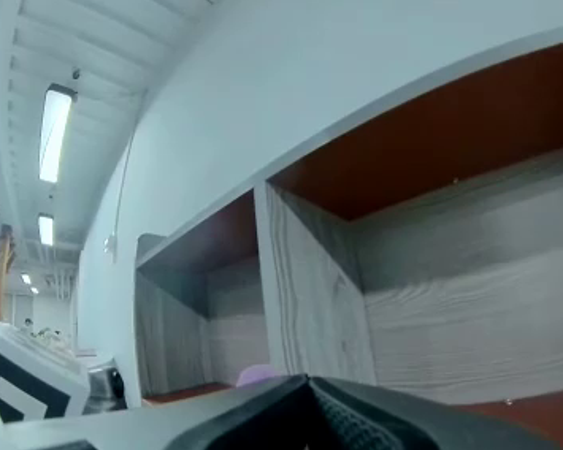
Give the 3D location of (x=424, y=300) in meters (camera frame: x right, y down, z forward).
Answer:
(0.135, 0.070, 0.194)

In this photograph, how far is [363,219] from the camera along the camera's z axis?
0.855 feet

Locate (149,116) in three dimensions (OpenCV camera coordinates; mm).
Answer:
(-751, -628, 1255)

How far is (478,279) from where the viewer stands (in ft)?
0.54

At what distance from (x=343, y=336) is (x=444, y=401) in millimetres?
120

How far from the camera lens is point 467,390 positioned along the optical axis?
0.469 feet

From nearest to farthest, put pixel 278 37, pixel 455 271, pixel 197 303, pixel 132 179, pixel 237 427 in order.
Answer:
pixel 237 427 < pixel 455 271 < pixel 197 303 < pixel 278 37 < pixel 132 179

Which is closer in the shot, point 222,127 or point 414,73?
point 414,73

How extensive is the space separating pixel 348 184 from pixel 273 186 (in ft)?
0.20

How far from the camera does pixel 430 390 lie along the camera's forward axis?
16.4cm

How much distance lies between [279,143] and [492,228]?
0.32m

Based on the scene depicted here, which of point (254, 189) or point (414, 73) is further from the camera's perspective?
point (414, 73)

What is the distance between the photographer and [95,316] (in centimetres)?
151.8

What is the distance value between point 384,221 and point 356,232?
0.117 ft

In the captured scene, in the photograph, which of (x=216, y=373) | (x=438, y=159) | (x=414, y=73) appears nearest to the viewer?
(x=438, y=159)

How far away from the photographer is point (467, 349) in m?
0.16

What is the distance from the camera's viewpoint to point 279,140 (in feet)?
1.29

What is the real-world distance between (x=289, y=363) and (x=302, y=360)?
0.01 m

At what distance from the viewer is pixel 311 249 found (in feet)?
0.63

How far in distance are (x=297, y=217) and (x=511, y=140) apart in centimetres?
18.3

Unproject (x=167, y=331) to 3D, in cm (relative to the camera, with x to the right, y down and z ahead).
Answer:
(-19.7, 17.5, 36.1)

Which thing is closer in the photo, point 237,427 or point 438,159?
point 237,427

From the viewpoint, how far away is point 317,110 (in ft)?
1.15
